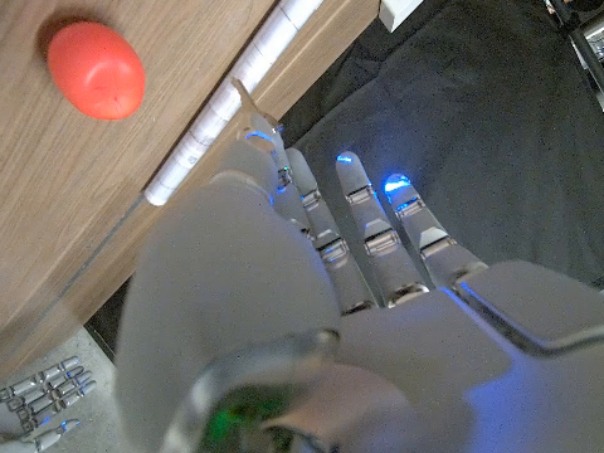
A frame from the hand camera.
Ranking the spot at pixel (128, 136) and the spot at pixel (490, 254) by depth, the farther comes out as the spot at pixel (490, 254).
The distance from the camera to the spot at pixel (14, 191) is 30 centimeters.
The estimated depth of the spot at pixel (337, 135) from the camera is 73 centimeters.
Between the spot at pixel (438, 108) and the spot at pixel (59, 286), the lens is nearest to the spot at pixel (59, 286).
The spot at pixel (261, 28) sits 37 centimeters from the camera.
